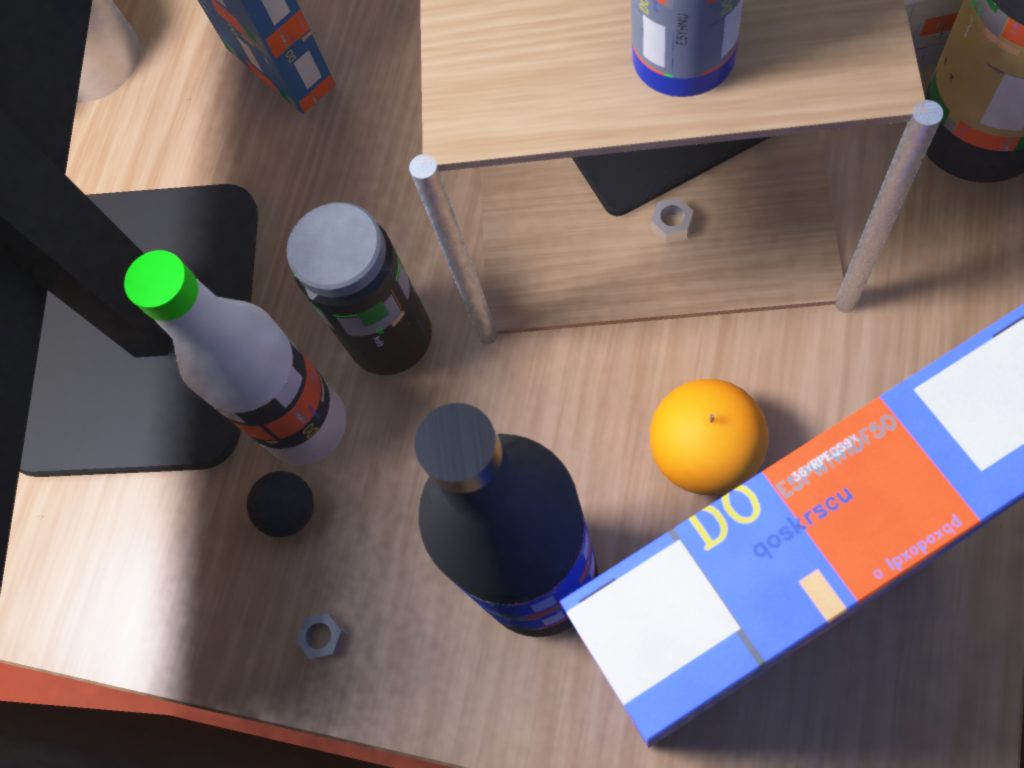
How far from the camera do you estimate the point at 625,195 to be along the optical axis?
725mm

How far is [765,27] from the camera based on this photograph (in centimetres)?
51.5

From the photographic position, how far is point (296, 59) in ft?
2.473

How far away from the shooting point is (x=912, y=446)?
0.363 metres

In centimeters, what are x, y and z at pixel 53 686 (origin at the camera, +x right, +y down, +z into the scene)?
(-58.0, 38.3, 131.2)

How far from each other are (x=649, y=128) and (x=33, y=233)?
34.1 cm

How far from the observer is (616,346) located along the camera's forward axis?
2.309 feet

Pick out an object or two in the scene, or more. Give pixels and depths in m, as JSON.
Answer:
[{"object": "bottle", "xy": [502, 520], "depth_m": 0.433}, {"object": "nut", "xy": [676, 210], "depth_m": 0.718}]

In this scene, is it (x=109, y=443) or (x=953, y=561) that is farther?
(x=109, y=443)

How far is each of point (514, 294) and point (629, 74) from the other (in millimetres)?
231

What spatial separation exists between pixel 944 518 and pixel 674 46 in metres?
0.244

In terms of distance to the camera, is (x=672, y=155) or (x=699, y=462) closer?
(x=699, y=462)

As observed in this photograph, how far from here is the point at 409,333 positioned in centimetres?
67.4

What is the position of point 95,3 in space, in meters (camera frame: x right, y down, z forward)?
(-0.311, -0.284, 0.774)

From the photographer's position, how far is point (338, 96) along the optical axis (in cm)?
80.2

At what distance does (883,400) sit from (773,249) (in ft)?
1.159

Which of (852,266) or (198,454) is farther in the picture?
(198,454)

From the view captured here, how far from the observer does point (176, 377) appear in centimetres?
72.6
